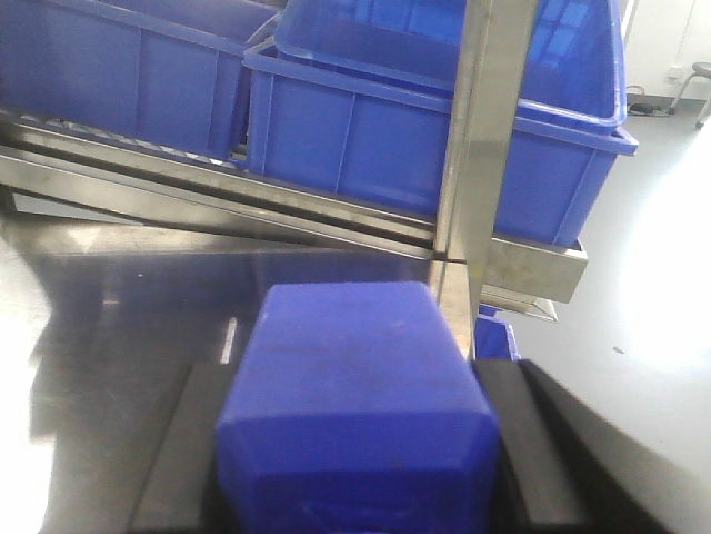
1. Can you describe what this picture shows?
A blurry blue object is held close to the camera in front of a metal rack holding plastic containers, with a pale floor to the right.
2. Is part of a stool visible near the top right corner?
Yes, part of one is.
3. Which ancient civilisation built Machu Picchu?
The Inca built Machu Picchu in the 15th century.
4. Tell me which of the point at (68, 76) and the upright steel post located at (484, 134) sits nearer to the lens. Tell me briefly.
The upright steel post located at (484, 134) is the nearer one.
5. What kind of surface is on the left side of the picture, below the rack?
It is a smooth, shiny metal surface that reflects the light.
